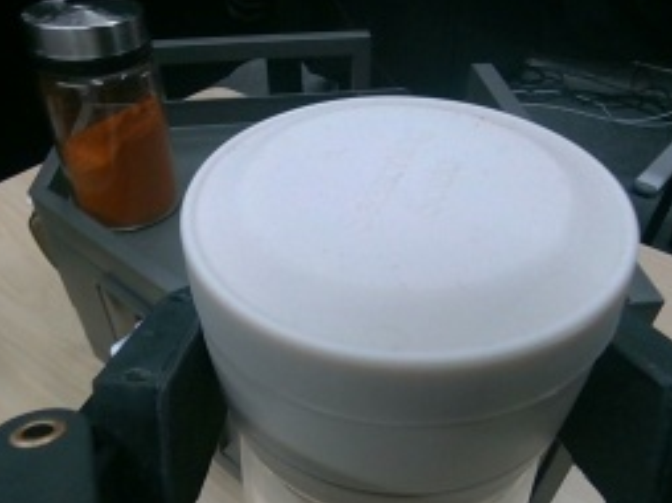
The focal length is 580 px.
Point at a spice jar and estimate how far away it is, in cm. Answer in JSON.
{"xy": [85, 27], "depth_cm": 24.3}
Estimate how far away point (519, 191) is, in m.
0.07
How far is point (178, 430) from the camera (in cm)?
7.3
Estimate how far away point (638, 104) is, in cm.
229.8
